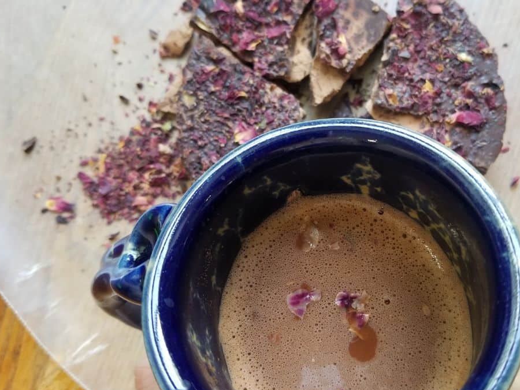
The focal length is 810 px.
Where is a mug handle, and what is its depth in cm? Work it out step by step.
Location: (129, 267)
Edges: (110, 313), (158, 204)
Apparent span = √((158 - 110)² + (313 - 204)²) = 119 px
Real span ≈ 3.1 cm
Depth = focal length × real span / apparent span = 810 × 3.1 / 119 = 21.1 cm
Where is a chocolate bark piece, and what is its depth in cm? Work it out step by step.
Location: (225, 106)
Edges: (175, 148), (261, 77)
Apparent span = √((261 - 175)² + (148 - 77)²) = 112 px
Real span ≈ 4.3 cm
Depth = focal length × real span / apparent span = 810 × 4.3 / 112 = 31.1 cm
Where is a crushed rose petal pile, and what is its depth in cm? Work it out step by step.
Location: (133, 171)
Edges: (93, 201), (174, 131)
Apparent span = √((174 - 93)² + (201 - 131)²) = 107 px
Real span ≈ 4.2 cm
Depth = focal length × real span / apparent span = 810 × 4.2 / 107 = 31.8 cm
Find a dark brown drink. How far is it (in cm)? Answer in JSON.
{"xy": [344, 325], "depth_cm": 23.0}
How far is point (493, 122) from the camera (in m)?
0.303
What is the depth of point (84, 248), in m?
0.319
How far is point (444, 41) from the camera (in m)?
0.309
